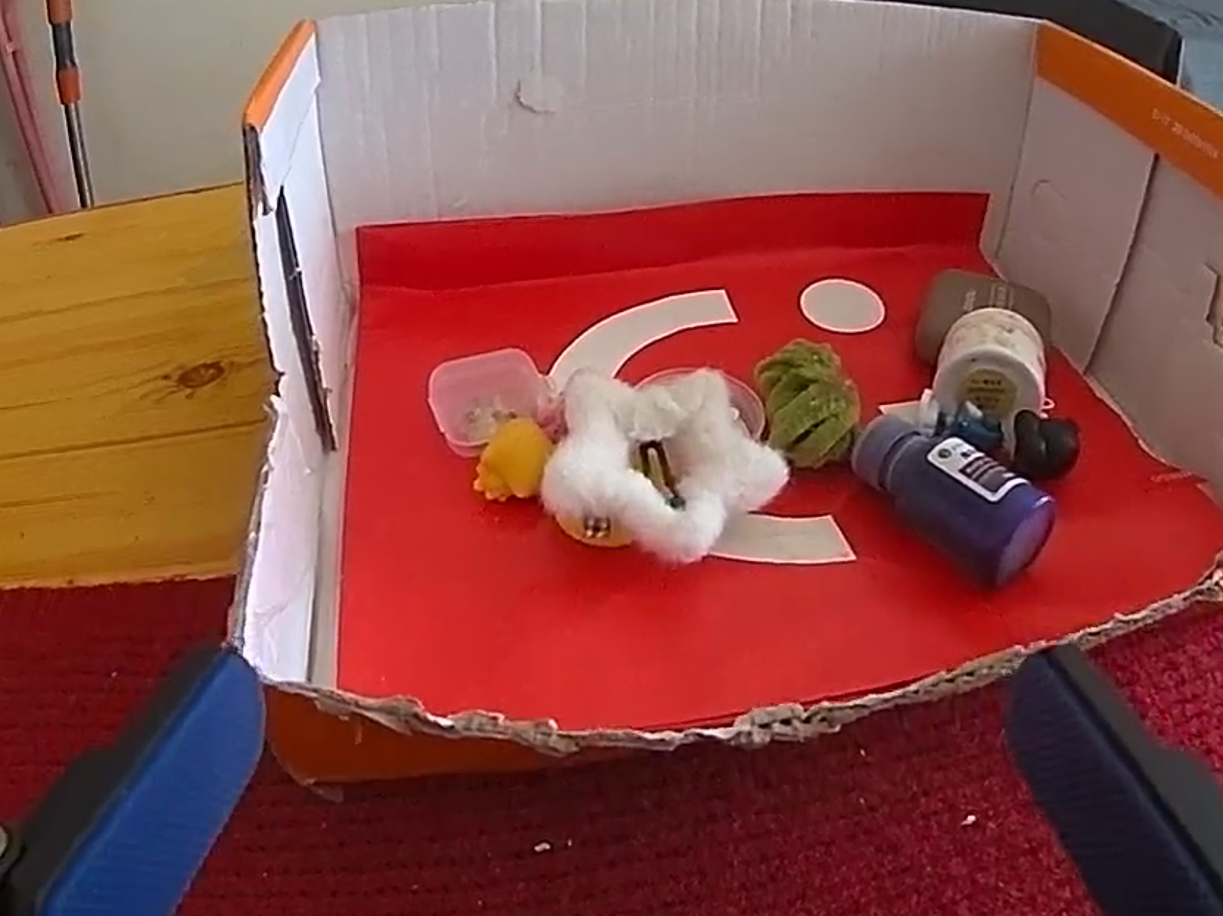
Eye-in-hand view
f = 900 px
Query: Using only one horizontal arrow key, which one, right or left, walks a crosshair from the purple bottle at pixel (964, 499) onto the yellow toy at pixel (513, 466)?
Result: left
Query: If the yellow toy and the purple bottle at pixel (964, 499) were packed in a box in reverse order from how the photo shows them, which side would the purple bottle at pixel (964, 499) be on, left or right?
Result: left
